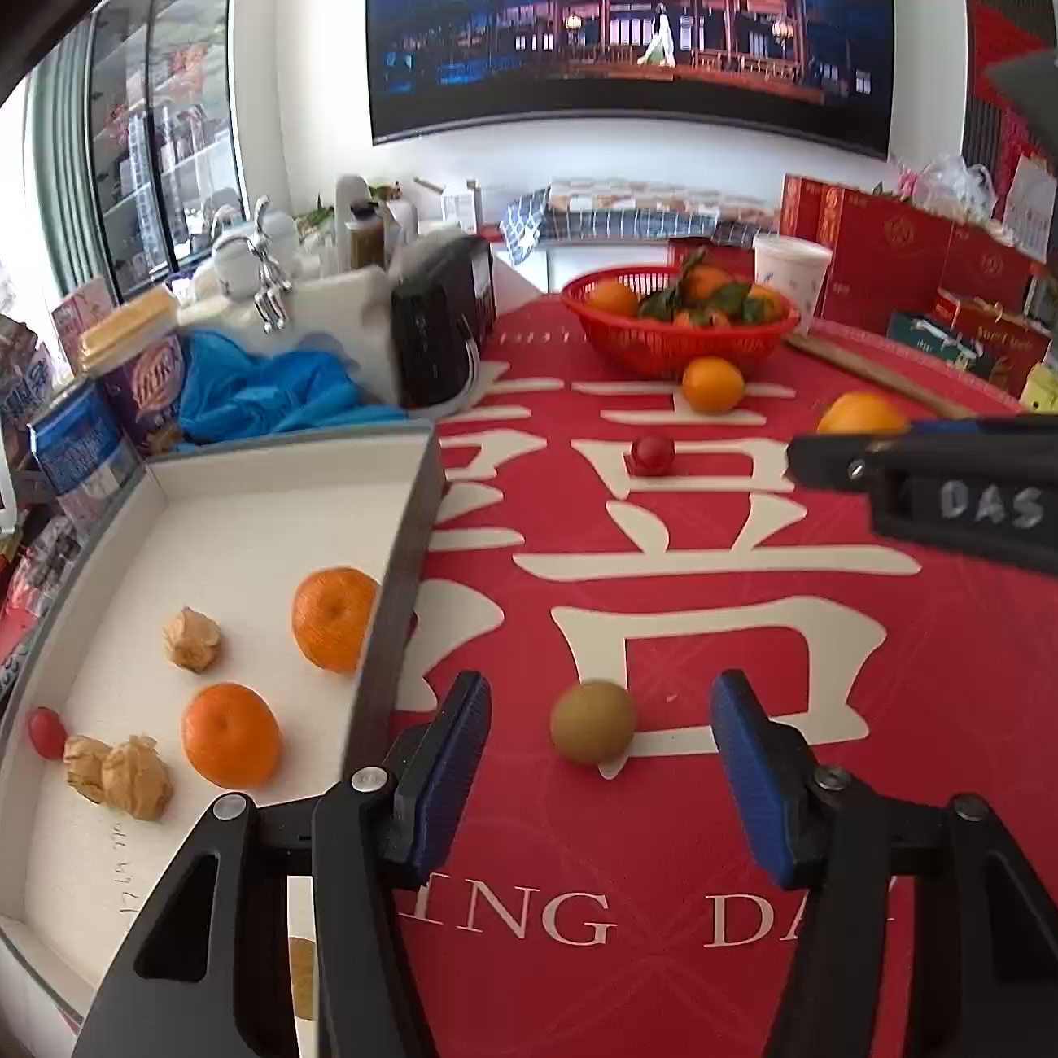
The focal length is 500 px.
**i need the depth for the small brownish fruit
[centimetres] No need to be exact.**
14 centimetres

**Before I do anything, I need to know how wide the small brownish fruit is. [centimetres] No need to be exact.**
3 centimetres

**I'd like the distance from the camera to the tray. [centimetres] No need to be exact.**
17 centimetres

